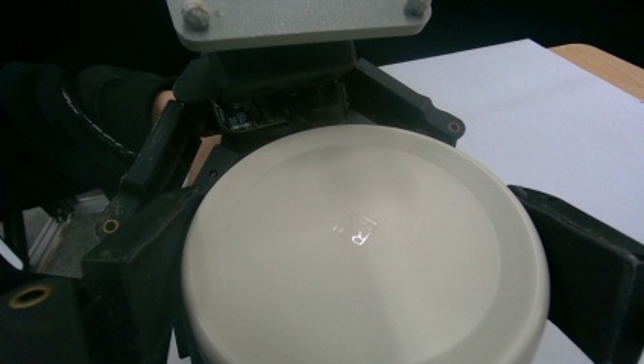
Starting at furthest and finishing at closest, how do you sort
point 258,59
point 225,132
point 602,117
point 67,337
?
point 602,117 → point 225,132 → point 258,59 → point 67,337

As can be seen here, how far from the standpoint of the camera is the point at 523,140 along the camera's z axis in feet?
1.128

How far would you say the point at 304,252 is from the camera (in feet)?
0.227

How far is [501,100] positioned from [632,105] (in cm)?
13.0

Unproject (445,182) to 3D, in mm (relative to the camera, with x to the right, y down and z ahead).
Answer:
(31, 0, 81)

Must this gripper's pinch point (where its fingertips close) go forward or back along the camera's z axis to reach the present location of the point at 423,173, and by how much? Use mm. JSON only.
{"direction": "back", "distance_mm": 29}

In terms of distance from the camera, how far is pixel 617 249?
0.060 meters

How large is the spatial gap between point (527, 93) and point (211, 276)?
448mm

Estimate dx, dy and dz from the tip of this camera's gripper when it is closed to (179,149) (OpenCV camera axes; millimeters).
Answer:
(-61, -18, 9)

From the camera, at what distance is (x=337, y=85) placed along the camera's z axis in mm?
124

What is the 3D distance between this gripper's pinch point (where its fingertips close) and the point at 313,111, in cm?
3.7

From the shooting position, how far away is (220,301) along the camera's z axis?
6.3cm

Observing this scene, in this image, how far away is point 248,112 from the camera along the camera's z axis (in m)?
0.118

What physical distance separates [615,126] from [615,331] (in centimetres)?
38.5

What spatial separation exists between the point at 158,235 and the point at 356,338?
0.139 feet

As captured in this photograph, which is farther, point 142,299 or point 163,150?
point 163,150

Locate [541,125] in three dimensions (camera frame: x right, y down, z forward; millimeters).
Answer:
(239, -61, 356)

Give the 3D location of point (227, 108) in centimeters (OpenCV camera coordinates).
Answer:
(-3.3, -2.6, 11.7)

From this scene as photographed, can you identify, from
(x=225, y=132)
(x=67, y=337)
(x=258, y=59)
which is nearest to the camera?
(x=67, y=337)

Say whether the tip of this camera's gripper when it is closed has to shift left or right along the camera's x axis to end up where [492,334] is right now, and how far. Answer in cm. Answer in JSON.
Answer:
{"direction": "right", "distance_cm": 2.1}

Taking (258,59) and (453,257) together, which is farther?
(258,59)

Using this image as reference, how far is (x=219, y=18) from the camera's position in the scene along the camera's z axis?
0.075 meters

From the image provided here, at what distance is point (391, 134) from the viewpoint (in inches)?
3.65

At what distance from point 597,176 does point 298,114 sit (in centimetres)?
31.3

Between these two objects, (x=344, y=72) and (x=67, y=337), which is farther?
(x=344, y=72)

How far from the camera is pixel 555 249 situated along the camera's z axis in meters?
0.072

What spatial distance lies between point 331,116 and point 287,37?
5.1cm
